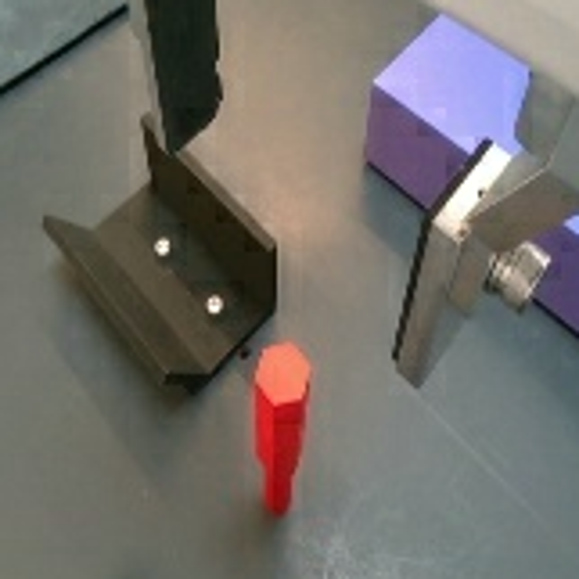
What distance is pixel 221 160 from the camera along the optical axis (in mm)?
418

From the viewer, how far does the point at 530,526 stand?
0.299 metres

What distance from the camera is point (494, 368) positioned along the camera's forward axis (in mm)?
344

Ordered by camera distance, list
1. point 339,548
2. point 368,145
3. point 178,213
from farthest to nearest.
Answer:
point 368,145 → point 178,213 → point 339,548

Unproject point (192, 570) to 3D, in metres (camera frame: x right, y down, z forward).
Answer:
(-0.050, 0.109, 0.282)

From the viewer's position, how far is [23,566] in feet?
0.914

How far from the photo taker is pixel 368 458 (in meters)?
0.314

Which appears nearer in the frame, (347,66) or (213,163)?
(213,163)

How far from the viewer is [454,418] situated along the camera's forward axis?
0.327 meters

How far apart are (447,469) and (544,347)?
9.3cm

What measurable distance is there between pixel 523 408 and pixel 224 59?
0.307 metres

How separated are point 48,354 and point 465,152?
0.273m

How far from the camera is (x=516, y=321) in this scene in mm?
361

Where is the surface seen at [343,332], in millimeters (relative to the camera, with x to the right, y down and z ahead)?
(33, 21, 353)

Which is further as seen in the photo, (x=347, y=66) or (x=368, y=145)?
(x=347, y=66)

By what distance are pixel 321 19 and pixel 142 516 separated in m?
0.354

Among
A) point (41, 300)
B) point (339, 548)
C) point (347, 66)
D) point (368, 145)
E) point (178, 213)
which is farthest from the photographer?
point (347, 66)

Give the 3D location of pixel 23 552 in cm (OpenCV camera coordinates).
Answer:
(-14.0, 10.4, 28.2)

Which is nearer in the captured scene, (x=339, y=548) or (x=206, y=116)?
(x=206, y=116)

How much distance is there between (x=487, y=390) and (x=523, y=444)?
3.0 centimetres

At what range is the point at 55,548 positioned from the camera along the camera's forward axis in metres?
0.284

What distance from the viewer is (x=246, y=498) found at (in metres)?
0.301

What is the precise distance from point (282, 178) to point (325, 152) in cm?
3.8
